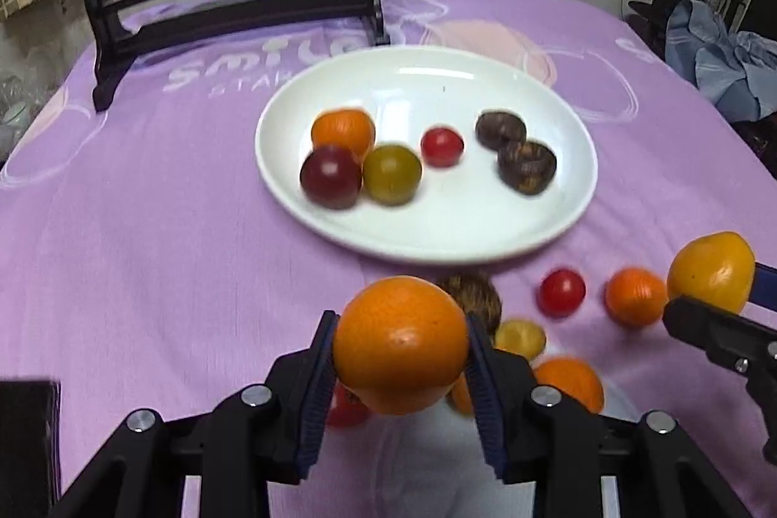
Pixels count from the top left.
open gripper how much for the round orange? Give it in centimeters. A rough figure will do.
4cm.
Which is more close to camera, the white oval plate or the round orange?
The round orange.
